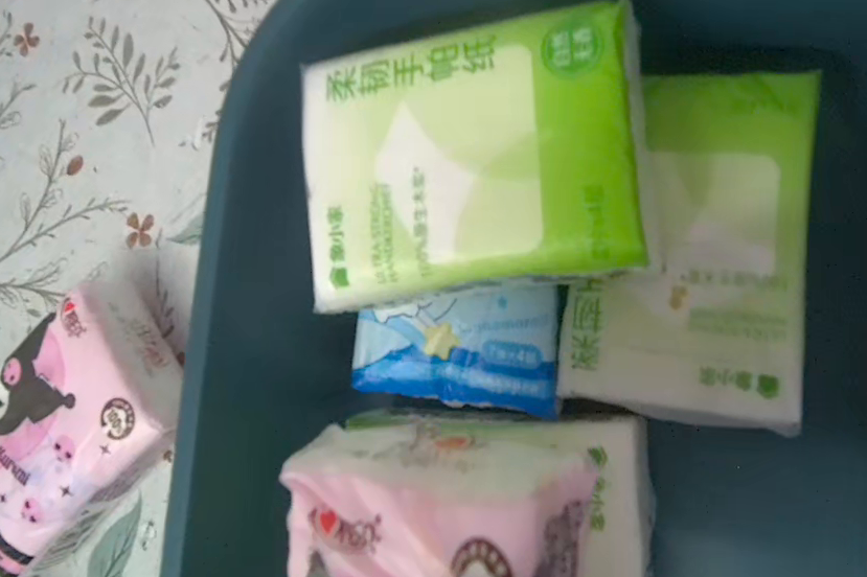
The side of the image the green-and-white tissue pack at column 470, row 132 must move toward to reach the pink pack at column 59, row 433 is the left.
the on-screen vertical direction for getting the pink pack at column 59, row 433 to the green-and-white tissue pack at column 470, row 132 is up
